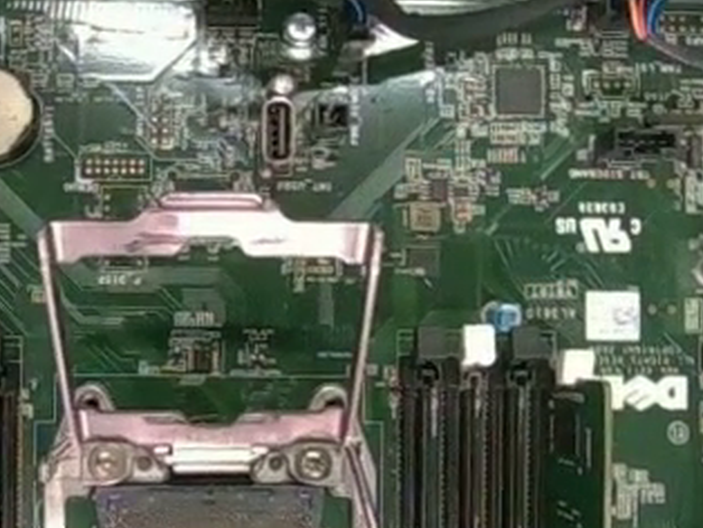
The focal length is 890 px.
- point [471, 251] distance from lens: 21.6cm
- point [695, 477] z-depth: 22.0cm
- the socket at [211, 517] depth value: 19.6cm
- true distance point [267, 45] to the socket at [211, 517]: 11.1cm
